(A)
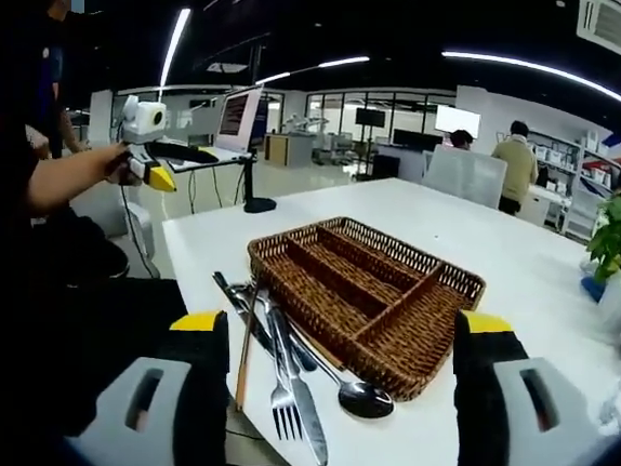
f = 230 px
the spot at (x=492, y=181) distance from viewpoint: 0.89m
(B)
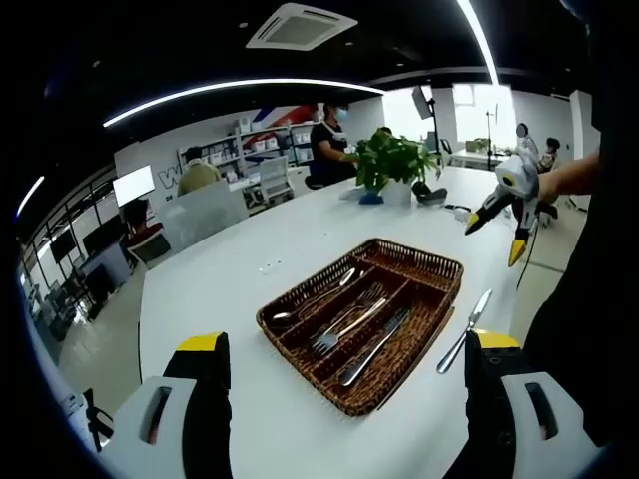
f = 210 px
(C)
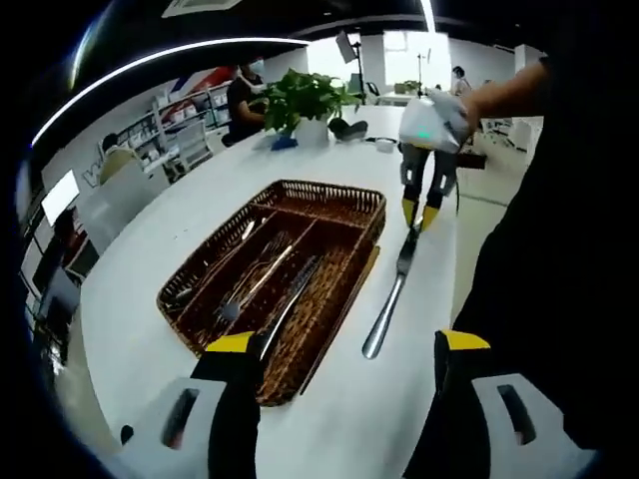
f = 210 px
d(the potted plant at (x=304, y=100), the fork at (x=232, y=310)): 0.67m
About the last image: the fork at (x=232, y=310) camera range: 0.25m
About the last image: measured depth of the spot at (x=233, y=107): 1.16m
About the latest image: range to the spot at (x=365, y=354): 0.21m
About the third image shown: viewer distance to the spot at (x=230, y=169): 0.73m
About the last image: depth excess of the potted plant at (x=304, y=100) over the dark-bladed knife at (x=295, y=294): 0.31m
